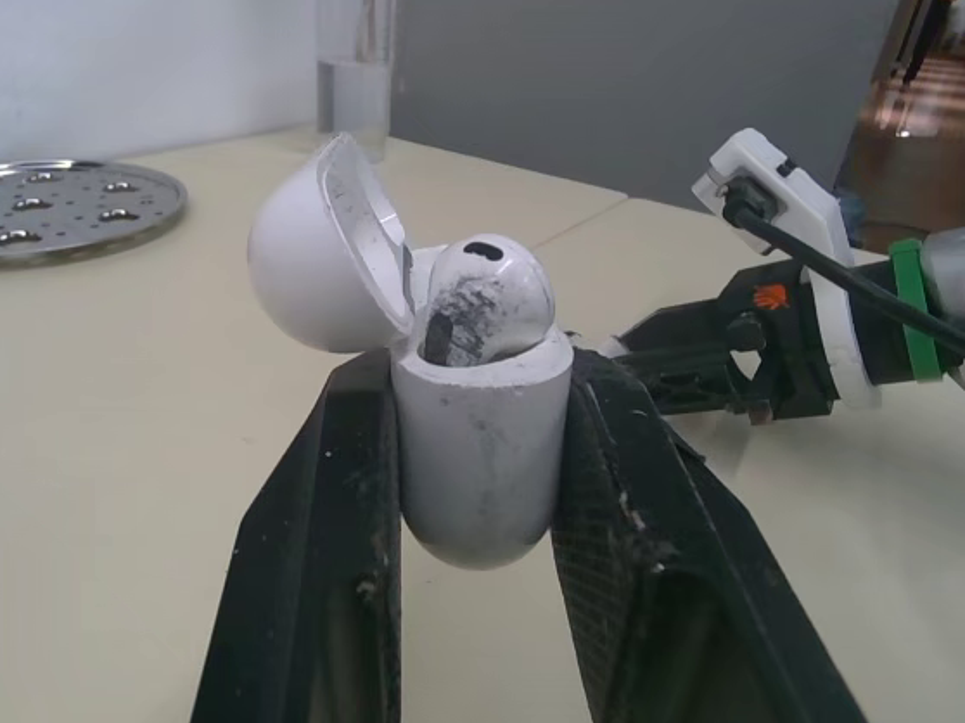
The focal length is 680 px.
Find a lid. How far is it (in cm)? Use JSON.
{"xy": [329, 258], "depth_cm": 7.3}
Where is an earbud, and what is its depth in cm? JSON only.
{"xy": [490, 296], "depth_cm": 7.4}
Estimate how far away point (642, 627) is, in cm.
6.2
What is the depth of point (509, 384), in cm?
7.1
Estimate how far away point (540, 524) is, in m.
0.08
